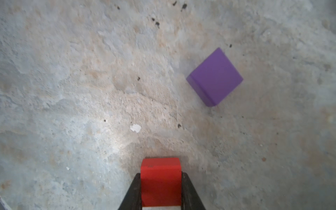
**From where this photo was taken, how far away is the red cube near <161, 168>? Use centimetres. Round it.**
About 9 cm.

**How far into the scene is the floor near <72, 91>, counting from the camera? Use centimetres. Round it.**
It's 10 cm away.

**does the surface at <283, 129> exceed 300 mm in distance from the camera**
No

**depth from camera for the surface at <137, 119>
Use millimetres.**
Roughly 100 mm from the viewpoint.

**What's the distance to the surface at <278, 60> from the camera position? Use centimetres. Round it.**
Roughly 10 cm from the viewpoint.

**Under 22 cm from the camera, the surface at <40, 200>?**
Yes

